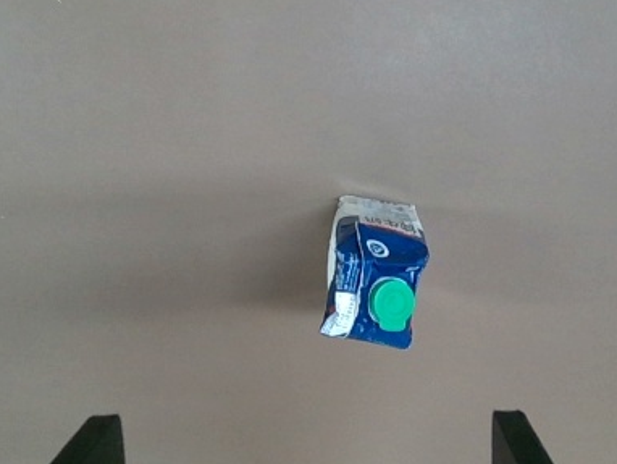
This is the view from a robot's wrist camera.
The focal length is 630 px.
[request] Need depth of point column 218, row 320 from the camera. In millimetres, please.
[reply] around 659 millimetres
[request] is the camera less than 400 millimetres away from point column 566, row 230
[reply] no
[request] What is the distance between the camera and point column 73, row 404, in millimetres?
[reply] around 690 millimetres
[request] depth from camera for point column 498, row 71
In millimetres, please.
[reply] around 585 millimetres
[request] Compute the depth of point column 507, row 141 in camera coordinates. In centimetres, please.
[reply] around 59.9 centimetres
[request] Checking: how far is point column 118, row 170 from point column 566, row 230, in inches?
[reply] around 17.8 inches
